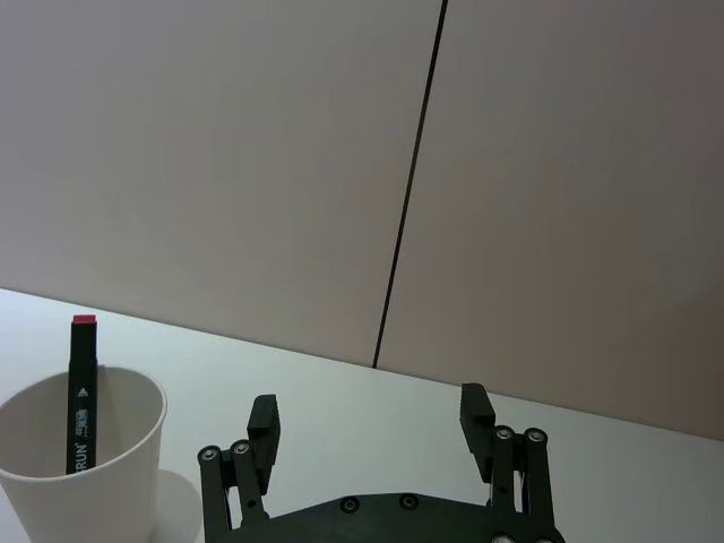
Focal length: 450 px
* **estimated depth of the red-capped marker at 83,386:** 10.4 in.
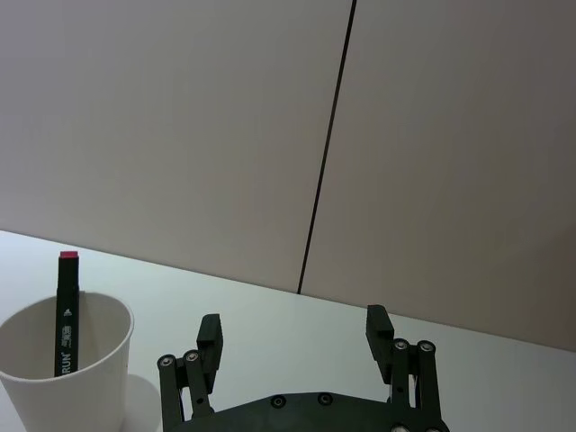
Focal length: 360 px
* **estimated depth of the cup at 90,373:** 8.8 in.
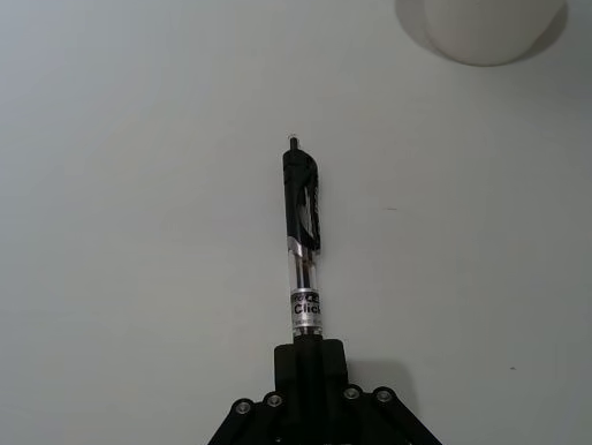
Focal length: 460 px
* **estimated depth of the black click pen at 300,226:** 7.4 in.
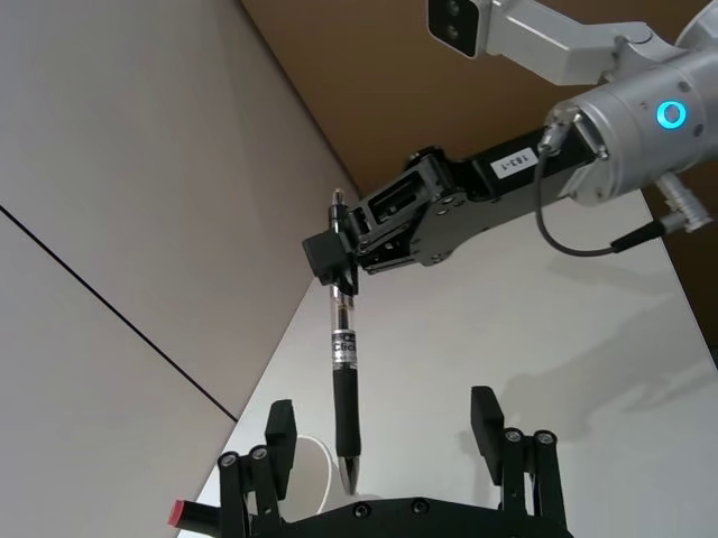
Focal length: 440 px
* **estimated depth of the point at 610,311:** 16.2 in.
